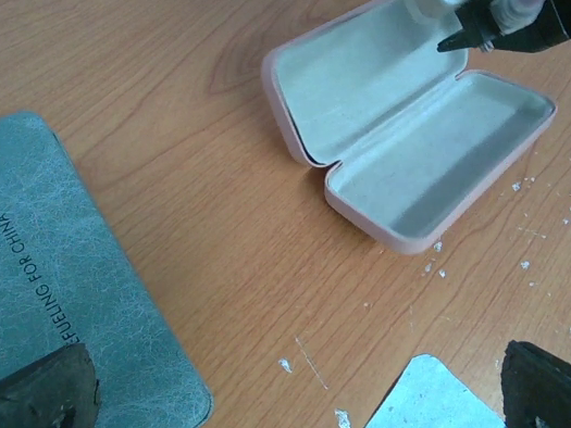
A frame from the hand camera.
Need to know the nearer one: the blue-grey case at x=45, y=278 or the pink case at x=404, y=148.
the blue-grey case
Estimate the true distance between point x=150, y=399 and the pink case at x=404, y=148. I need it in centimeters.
19.7 centimeters
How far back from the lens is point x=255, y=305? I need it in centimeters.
21.7 centimeters
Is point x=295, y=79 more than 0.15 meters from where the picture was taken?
yes
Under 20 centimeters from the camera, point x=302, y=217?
no
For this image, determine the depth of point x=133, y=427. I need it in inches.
6.2 inches
